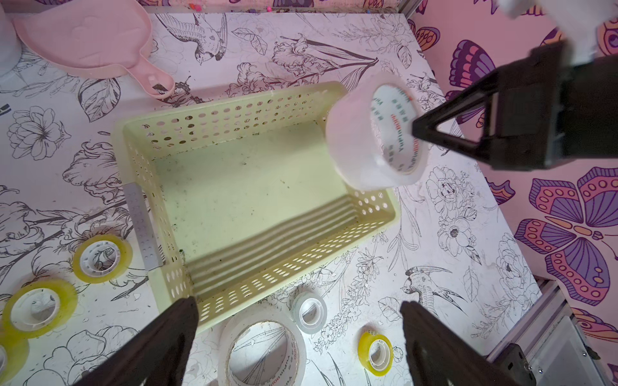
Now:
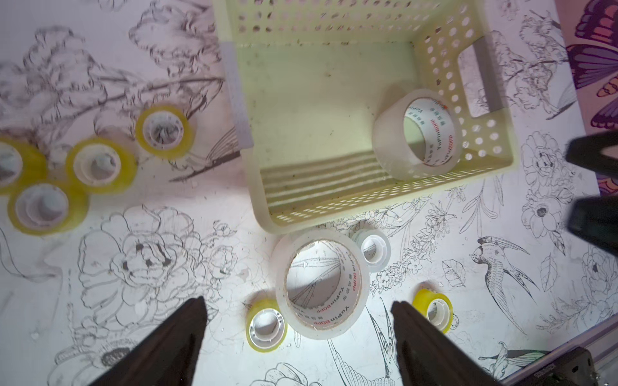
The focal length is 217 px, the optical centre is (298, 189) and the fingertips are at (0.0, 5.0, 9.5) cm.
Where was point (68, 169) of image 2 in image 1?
[5, 320]
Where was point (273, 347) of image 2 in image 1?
out of view
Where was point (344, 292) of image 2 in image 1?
[289, 360]
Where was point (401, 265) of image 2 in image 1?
[341, 316]
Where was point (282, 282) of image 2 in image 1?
[223, 374]
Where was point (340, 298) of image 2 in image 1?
[286, 367]
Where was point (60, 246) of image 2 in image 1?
out of view
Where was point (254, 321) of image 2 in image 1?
out of view
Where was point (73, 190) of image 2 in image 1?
[11, 340]
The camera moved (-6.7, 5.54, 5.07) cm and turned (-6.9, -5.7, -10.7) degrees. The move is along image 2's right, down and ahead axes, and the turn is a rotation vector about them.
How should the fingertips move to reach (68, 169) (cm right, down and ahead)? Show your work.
In image 1: (5, 320)
Lens distortion: small, but non-square pixels can throw off triangulation
Depth by eye ≈ 19.0 cm
Right of the camera ≈ -20.3 cm
Down from the camera ≈ -1.6 cm
Offset = (right, down, depth) − fingertips = (-20.3, -1.6, 19.0) − (0.0, 5.0, 9.5) = (-20.3, -6.6, 9.5) cm
Between the fingers? no
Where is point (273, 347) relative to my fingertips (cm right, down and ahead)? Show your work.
In image 1: out of view, so can't triangulate
Depth by eye ≈ 22.0 cm
Right of the camera ≈ -2.5 cm
Down from the camera ≈ 15.1 cm
Offset = (right, down, depth) − fingertips = (-2.5, 15.1, 22.0) − (0.0, 5.0, 9.5) = (-2.5, 10.1, 12.5) cm
Between the fingers? no
